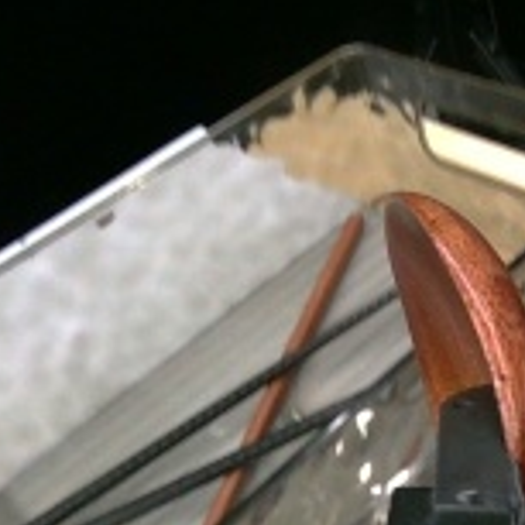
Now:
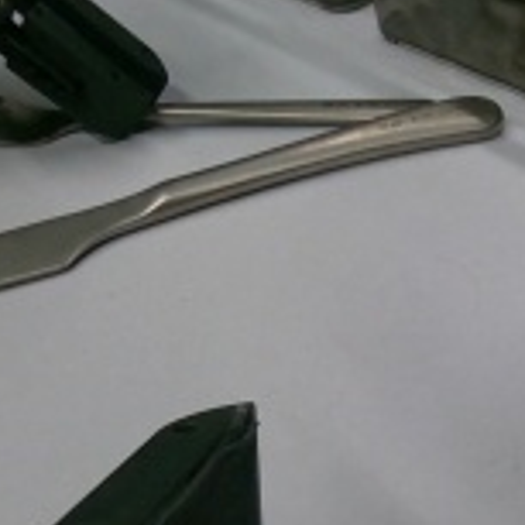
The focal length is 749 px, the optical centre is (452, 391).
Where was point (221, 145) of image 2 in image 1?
out of view
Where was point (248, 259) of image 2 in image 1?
out of view
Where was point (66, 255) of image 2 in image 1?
out of view
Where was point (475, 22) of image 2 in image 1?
out of view
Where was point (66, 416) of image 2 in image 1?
out of view
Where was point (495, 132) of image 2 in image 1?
out of view
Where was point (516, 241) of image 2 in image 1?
out of view
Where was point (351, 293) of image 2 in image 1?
out of view
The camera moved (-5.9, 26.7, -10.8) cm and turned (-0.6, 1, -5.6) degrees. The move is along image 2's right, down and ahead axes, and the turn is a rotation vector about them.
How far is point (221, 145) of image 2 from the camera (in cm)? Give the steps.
Match in image 1: out of view, so can't triangulate
Depth by eye ≈ 24.8 cm
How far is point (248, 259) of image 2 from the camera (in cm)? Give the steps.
Match in image 1: out of view, so can't triangulate
Depth by eye ≈ 20.7 cm
